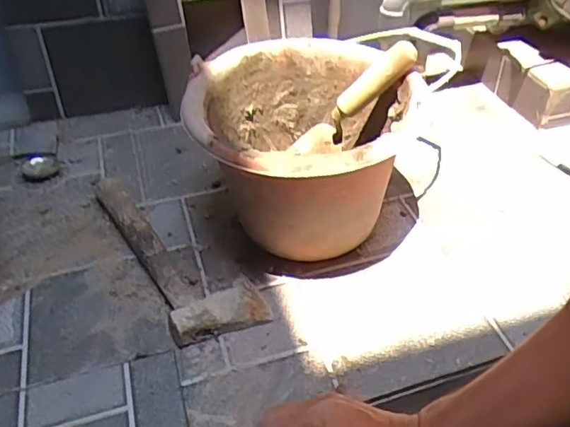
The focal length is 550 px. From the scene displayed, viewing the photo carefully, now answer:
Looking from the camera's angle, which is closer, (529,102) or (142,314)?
(142,314)

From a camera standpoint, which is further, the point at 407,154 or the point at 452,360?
the point at 407,154

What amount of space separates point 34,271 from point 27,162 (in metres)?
0.23

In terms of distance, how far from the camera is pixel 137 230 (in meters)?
0.73

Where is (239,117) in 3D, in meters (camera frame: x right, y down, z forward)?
(-0.060, -0.129, 0.749)

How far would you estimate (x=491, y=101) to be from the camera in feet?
3.34

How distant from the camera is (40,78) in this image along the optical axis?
0.96 m

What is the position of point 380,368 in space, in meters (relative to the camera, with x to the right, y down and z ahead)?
(0.102, 0.166, 0.588)

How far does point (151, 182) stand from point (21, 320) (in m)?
0.27

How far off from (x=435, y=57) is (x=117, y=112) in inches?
23.78

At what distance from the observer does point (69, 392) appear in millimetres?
583

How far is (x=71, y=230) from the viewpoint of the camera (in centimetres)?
77.4

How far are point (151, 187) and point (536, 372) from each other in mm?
611

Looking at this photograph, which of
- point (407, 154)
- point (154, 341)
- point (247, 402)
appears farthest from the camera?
point (407, 154)

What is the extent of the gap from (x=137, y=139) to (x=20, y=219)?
24.0 cm

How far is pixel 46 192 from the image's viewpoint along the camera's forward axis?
83.0 cm

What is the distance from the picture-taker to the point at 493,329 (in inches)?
24.47

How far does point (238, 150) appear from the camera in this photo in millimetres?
552

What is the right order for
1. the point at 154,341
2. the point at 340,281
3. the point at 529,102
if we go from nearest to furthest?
1. the point at 154,341
2. the point at 340,281
3. the point at 529,102

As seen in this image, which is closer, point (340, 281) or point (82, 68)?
point (340, 281)

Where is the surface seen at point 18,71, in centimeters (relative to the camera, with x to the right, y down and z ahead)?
(-44.1, -23.6, 95.4)

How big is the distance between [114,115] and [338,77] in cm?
42.7

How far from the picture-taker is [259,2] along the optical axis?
38.03 inches
